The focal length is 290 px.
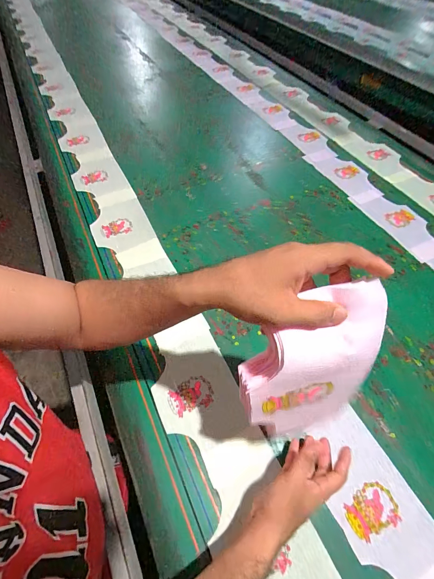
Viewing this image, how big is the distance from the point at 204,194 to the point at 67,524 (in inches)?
31.52

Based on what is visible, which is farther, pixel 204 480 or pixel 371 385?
pixel 371 385

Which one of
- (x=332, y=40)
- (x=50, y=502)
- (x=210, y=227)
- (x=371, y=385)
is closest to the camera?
(x=50, y=502)

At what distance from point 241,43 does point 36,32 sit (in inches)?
45.17

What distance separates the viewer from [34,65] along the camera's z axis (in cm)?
131.1

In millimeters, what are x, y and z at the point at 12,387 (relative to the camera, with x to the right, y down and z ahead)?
(-186, 89, 259)

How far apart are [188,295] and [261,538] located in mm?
305

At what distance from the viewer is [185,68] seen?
1296mm

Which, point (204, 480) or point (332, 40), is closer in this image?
point (204, 480)

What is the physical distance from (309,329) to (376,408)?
0.39 m

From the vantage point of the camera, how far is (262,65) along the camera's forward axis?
1.39m

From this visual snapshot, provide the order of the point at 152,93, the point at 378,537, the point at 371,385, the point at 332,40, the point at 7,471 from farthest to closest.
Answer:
the point at 332,40, the point at 152,93, the point at 371,385, the point at 378,537, the point at 7,471

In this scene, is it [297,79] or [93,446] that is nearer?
[93,446]

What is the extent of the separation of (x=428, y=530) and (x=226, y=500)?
0.31m

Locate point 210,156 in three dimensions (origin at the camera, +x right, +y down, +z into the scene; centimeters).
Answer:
(-2.3, -45.3, 97.3)

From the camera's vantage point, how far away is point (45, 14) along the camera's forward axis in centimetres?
190.9

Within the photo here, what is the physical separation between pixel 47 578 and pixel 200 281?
1.024 ft

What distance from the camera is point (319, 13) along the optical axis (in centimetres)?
208.0

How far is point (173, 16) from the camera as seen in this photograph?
1.77 metres

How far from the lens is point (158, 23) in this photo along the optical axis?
165.7 centimetres

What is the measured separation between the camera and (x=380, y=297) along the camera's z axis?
0.26 m

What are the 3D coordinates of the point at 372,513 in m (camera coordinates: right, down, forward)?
(0.242, 0.349, 0.444)

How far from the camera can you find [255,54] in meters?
1.46
